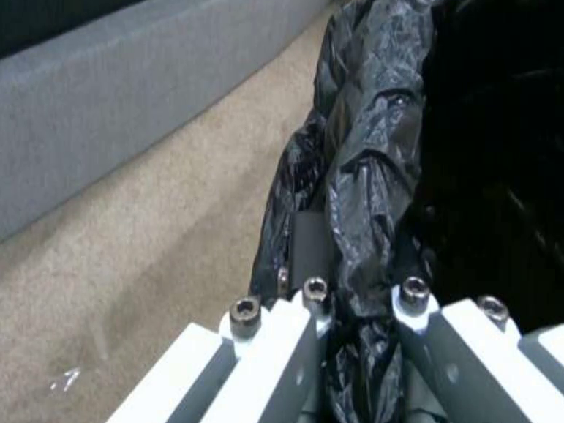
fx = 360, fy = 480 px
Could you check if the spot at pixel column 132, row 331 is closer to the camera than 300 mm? no
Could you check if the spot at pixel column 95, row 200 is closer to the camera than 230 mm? no
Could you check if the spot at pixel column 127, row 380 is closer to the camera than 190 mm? no
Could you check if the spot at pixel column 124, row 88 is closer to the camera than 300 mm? no
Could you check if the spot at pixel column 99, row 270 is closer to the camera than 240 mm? no
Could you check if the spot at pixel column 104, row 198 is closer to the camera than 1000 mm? yes
